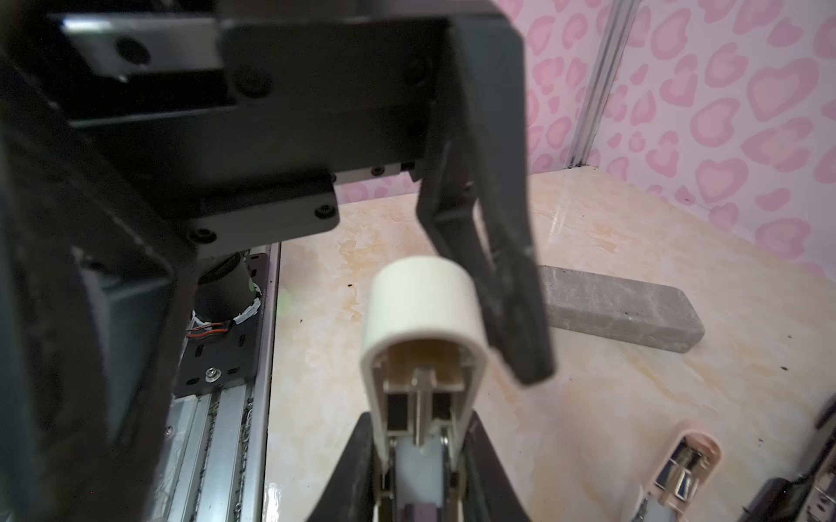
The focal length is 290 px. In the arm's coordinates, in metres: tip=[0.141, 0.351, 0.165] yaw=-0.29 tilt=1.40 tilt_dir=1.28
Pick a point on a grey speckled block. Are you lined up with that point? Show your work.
Grey speckled block: at (608, 307)
Spot straight below the gripper: (412, 428)
Offset right in the picture ≈ 0.205 m
Offset up in the picture ≈ 0.174 m
Picture right, in the arm's axes = (cos(yaw), sin(yaw)) = (cos(-0.29), sin(-0.29)) = (0.958, -0.286)
Picture up, in the arm's axes = (-sin(yaw), cos(yaw)) = (0.286, 0.958)
Move = offset right * picture right + offset up * picture up = 0.205 * (0.958, -0.286) + 0.174 * (0.286, 0.958) = (0.246, 0.108) m
New position = tip + move = (0.141, 0.351) + (0.246, 0.108) = (0.387, 0.459) m
Length of the move = sqrt(0.246^2 + 0.108^2) = 0.269 m
Lined up (within 0.02 m)? 0.269 >= 0.02, so no
